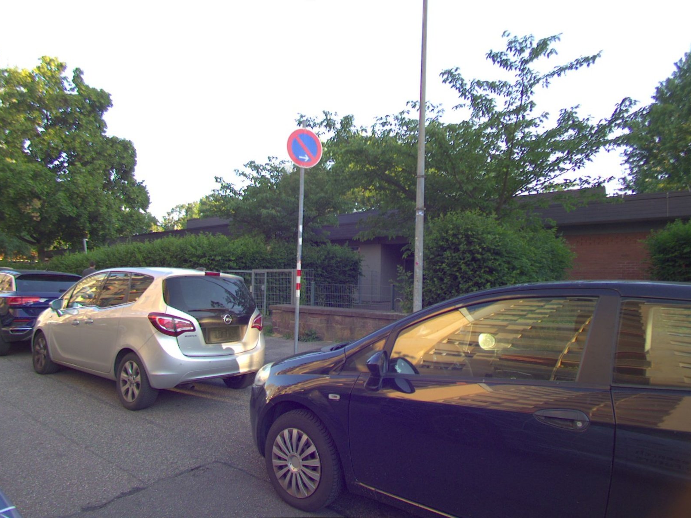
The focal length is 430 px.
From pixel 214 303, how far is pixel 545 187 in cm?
867

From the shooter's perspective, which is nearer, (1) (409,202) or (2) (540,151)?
(2) (540,151)

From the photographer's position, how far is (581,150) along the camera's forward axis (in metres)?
9.56

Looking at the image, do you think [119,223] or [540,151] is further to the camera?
[119,223]

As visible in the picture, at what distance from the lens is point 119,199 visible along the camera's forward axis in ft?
82.0

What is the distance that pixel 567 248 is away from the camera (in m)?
11.6

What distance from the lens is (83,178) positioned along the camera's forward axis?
19983 mm

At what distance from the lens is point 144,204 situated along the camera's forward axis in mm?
26793

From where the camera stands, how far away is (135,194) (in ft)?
88.3

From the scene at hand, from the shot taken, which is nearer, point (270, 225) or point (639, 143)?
point (639, 143)

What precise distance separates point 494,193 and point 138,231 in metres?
22.4

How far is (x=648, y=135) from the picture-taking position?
9.68 meters

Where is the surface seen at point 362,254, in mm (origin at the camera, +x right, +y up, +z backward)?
(799, 237, -21069)

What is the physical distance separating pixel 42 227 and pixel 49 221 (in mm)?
611

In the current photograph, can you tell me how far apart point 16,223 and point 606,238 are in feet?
85.0

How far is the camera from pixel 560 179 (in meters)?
10.9

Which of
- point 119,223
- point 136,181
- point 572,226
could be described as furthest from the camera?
point 136,181

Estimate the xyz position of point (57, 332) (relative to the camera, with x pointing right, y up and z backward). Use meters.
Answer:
(-4.00, -0.99, -5.69)

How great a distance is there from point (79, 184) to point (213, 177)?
27.2 feet

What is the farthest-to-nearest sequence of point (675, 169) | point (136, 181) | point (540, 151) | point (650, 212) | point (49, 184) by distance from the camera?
point (675, 169) → point (136, 181) → point (49, 184) → point (650, 212) → point (540, 151)

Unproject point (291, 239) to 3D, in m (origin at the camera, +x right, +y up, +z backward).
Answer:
(-2.14, 0.74, -16.83)

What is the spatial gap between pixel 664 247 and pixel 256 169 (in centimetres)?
1282

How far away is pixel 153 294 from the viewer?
4.65 metres
